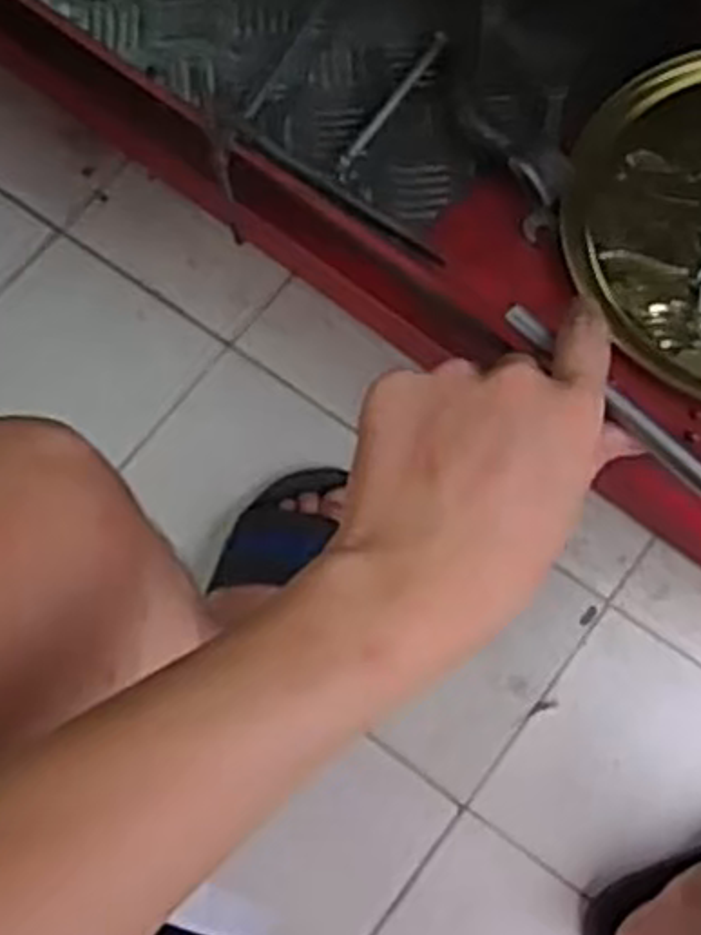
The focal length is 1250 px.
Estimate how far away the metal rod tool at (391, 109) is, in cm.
78.3
